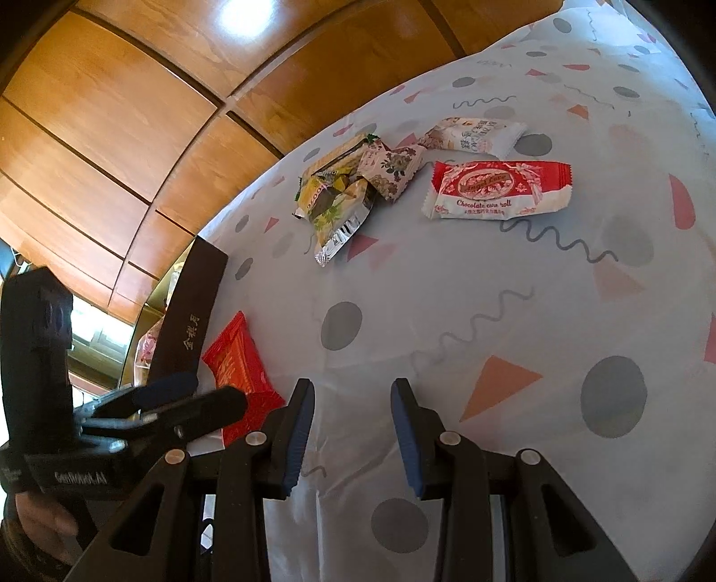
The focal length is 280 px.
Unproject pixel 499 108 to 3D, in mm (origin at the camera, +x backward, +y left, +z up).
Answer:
(-172, -134, 185)

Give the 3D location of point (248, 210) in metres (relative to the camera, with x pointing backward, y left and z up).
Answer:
(-0.395, 0.165, 0.161)

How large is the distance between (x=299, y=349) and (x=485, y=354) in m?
0.118

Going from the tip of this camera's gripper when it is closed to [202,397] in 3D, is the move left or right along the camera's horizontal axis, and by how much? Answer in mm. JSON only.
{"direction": "left", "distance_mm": 68}

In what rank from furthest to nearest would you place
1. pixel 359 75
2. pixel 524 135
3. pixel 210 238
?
pixel 210 238 → pixel 359 75 → pixel 524 135

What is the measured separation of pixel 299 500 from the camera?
12.3cm

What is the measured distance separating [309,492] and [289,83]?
53.9 centimetres

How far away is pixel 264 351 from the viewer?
8.08 inches

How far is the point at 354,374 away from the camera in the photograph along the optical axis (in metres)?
0.146

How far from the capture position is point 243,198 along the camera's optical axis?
0.453m

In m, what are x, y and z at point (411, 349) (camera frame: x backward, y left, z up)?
(-0.133, -0.029, -0.019)

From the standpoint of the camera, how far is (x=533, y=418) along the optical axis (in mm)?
83

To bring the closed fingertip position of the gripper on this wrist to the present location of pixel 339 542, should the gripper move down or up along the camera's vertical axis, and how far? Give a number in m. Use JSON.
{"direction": "down", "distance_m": 0.077}

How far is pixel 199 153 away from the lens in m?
0.455

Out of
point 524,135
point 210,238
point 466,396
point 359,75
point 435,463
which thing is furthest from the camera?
point 210,238

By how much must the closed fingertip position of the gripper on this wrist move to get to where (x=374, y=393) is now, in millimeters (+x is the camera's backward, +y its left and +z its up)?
(-4, -10, -4)

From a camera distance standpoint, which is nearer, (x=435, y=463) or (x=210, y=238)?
(x=435, y=463)

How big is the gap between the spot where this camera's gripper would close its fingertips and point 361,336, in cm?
3.5

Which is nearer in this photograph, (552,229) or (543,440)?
(543,440)

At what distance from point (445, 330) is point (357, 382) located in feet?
0.174

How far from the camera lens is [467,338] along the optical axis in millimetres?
117

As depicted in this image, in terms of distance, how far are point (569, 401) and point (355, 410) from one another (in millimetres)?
101

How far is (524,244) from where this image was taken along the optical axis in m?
0.118

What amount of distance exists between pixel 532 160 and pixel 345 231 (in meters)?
0.144

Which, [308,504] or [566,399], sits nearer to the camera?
[566,399]

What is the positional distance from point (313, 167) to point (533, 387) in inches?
11.66

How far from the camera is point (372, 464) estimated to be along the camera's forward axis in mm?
113
